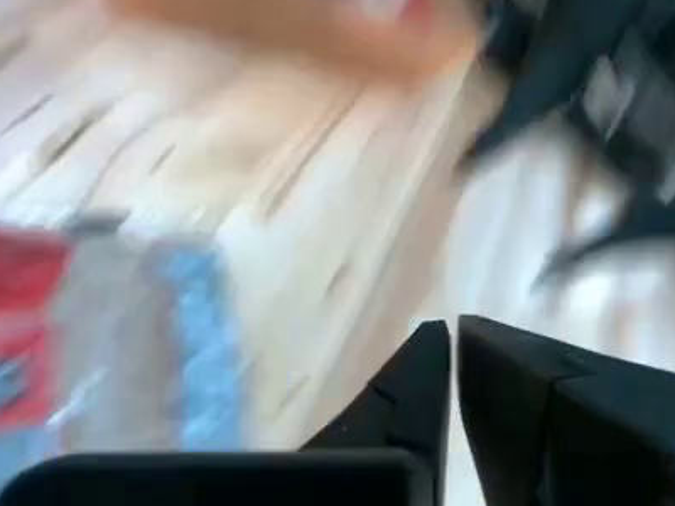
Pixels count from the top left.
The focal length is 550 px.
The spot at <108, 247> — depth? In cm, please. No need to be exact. Depth: 27 cm.
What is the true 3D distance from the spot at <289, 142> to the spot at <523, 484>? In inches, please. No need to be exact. About 12 in apart.
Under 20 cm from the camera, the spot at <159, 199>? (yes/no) No.
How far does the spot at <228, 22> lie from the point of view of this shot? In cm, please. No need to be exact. Depth: 34 cm.
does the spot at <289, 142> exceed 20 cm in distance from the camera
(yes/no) Yes.
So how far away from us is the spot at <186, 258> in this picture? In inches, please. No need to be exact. It's about 11 in away.
